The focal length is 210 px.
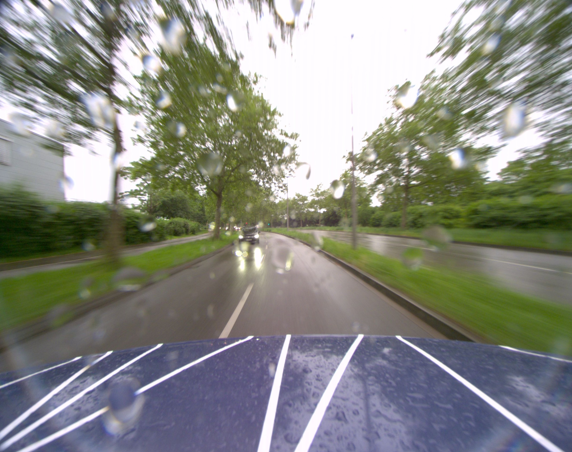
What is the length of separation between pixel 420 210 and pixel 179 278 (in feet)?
109

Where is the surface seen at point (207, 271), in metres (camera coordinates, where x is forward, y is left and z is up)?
(8.49, 3.09, -1.79)

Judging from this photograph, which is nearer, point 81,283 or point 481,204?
point 81,283

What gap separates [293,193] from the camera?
242 ft

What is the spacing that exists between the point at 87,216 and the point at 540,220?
112ft

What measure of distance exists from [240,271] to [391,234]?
1826 centimetres

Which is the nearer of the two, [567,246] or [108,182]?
[108,182]

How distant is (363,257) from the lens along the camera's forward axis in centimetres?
720

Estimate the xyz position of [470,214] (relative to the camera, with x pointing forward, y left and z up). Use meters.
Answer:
(23.62, -20.58, 1.27)

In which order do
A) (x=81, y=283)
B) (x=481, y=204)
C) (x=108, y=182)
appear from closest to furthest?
(x=81, y=283), (x=108, y=182), (x=481, y=204)

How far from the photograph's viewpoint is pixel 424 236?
16589 millimetres

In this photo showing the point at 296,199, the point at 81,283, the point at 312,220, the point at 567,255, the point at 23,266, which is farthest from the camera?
the point at 312,220

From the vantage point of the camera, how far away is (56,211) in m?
12.3

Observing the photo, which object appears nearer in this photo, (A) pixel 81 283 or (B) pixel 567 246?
(A) pixel 81 283

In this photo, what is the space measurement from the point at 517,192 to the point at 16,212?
144 ft

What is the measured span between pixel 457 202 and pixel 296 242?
30.1 m

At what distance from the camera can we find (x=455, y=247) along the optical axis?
1128 cm

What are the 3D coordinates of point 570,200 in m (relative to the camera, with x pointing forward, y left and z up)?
(16.00, -21.68, 1.97)

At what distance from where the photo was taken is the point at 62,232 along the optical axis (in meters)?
12.3

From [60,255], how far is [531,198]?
3593cm

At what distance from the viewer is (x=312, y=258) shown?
972 centimetres

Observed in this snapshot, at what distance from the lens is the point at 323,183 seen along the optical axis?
54895mm

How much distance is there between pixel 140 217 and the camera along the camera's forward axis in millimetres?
19197
